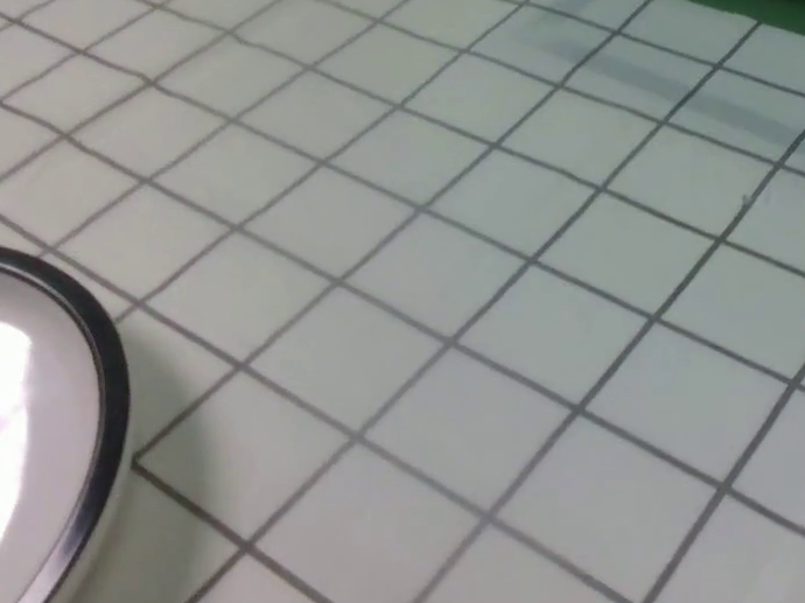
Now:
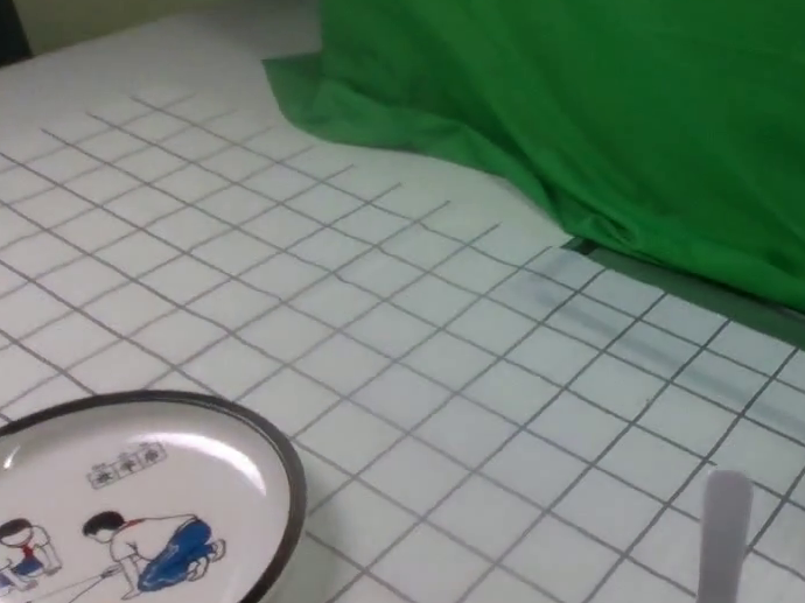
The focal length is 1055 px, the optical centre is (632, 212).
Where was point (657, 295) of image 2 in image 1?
[745, 27]
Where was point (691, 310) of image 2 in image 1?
[803, 46]
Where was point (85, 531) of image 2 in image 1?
out of view
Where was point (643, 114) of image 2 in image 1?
out of view
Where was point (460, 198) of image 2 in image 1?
out of view
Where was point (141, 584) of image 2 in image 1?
out of view
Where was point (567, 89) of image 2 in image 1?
out of view
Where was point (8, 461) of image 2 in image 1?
out of view
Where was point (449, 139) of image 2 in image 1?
out of view
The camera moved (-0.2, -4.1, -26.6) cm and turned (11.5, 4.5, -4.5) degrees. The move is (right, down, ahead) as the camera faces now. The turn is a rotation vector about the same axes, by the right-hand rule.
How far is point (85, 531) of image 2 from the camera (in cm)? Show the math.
Same point in image 1: out of view, so can't triangulate
Depth by eye ≈ 48.6 cm
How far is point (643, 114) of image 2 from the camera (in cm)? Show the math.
Same point in image 1: out of view, so can't triangulate
Depth by eye ≈ 74.6 cm
